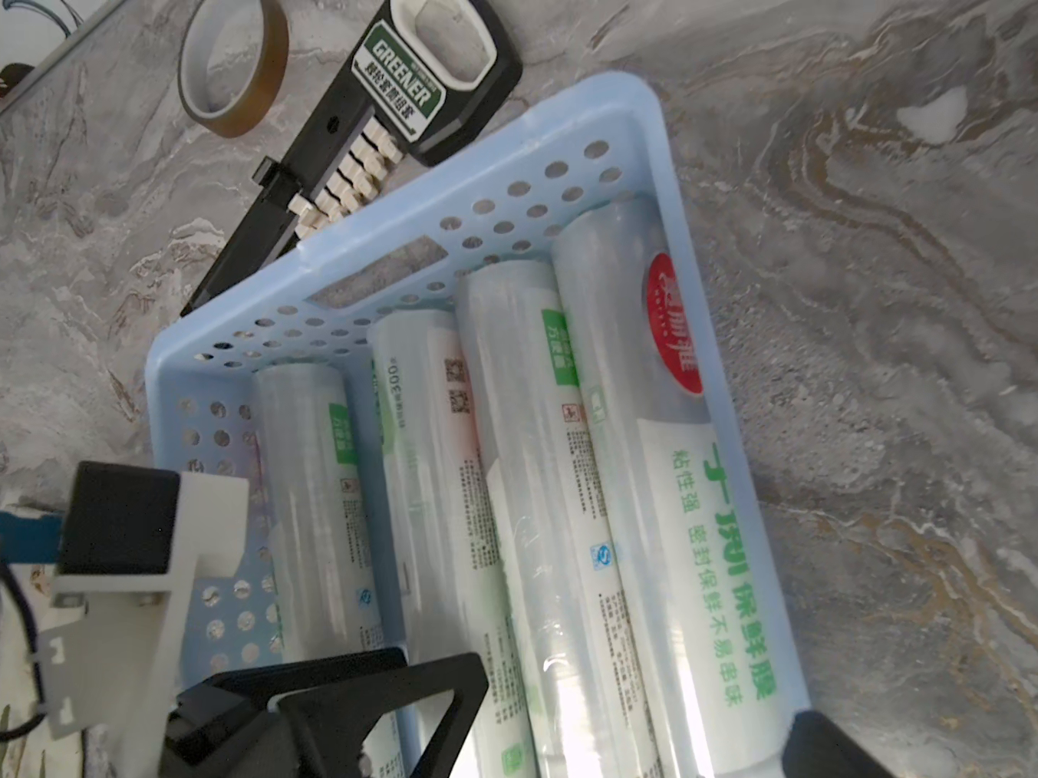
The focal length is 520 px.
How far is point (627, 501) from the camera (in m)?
0.187
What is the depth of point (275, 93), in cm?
34.8
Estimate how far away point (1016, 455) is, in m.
0.178
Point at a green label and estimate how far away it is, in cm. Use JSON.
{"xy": [565, 372], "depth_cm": 20.9}
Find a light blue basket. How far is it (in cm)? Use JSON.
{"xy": [494, 202], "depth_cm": 18.7}
